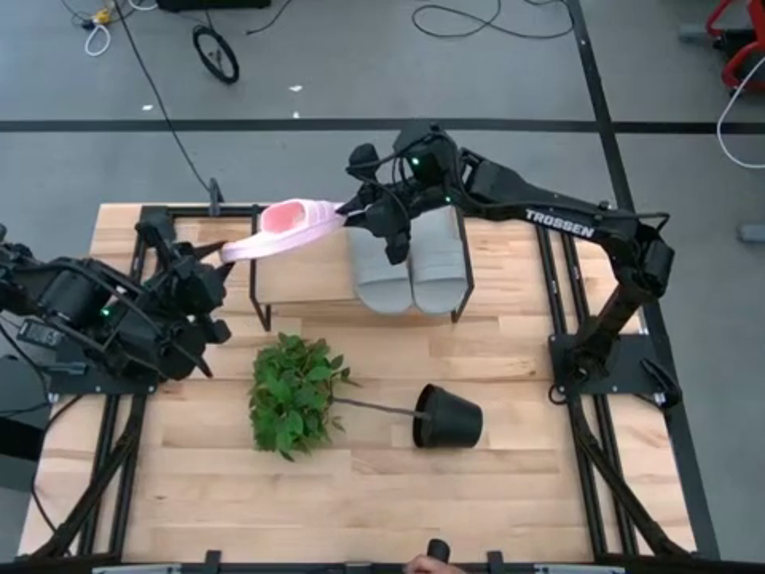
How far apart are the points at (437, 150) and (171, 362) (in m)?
0.431
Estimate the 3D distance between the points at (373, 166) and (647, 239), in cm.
40.4
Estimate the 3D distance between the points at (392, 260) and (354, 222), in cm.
8.7
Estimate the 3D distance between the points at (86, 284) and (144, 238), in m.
0.117
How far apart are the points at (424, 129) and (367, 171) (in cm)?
10.3
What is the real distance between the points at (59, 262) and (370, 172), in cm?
42.6
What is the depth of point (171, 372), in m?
0.530
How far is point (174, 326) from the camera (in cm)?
52.4
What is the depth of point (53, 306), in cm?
49.8
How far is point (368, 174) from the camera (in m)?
0.752
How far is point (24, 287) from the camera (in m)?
0.537
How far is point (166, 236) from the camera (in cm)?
60.1
